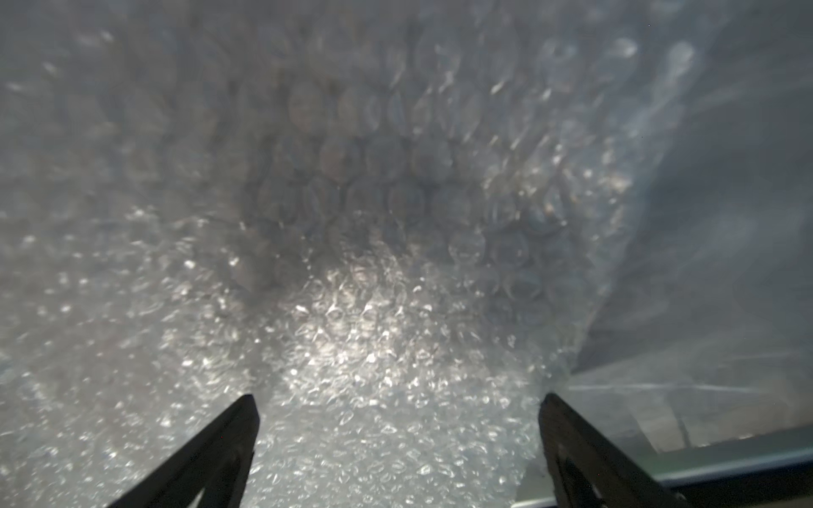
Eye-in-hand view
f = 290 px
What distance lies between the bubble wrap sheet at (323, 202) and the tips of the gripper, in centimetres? The straight-line distance between the gripper tips and the bubble wrap sheet is 6.8 centimeters.
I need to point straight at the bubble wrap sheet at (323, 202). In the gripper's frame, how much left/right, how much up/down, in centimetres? The in-plane displacement from the gripper axis to the bubble wrap sheet at (323, 202) amounts to 2.1 centimeters to the left and 6.4 centimeters up.
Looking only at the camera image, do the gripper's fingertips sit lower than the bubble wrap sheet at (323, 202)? Yes.
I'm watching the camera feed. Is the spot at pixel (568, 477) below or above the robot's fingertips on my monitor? The spot at pixel (568, 477) appears below the robot's fingertips in the camera image.
